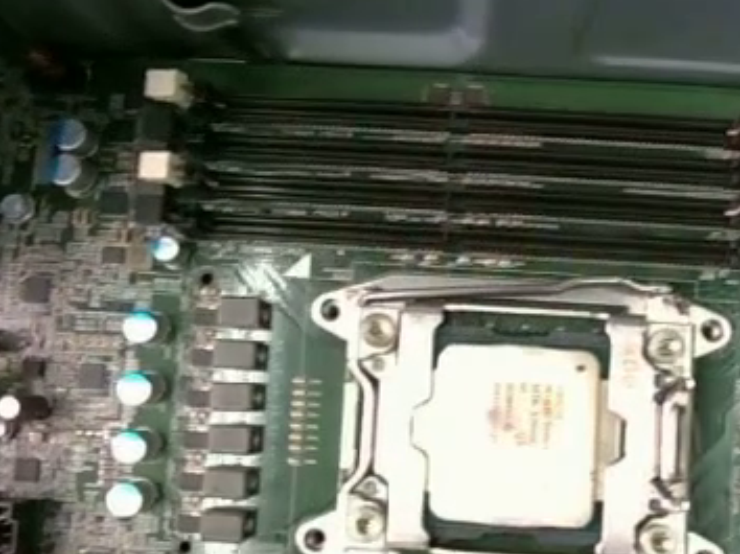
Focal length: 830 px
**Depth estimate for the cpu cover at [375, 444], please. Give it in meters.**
Approximately 0.197 m.

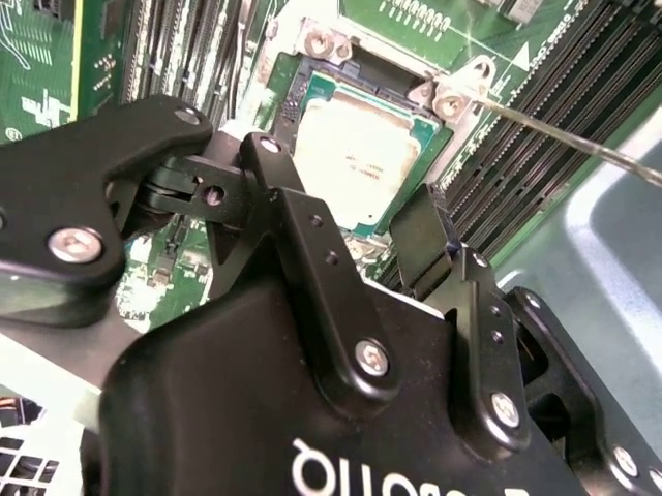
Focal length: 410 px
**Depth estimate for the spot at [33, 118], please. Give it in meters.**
Approximately 0.141 m.

